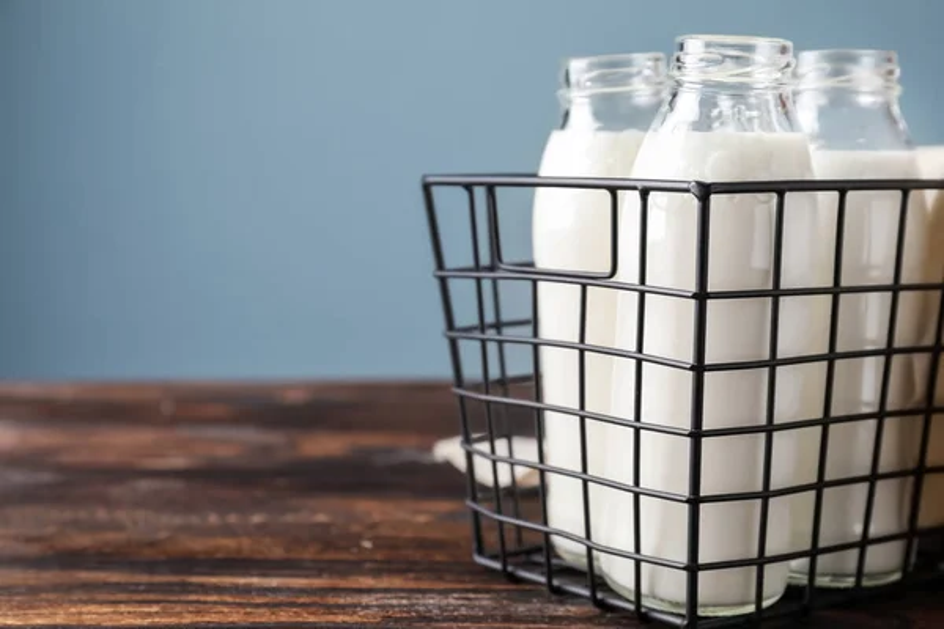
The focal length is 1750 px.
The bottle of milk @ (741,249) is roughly 0.07m across.
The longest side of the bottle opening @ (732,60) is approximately 0.04m.
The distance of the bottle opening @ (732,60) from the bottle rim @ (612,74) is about 0.08m.
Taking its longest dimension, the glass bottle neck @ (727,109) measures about 0.05m.
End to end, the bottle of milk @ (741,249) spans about 0.21m.
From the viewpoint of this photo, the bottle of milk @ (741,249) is 0.61m away.
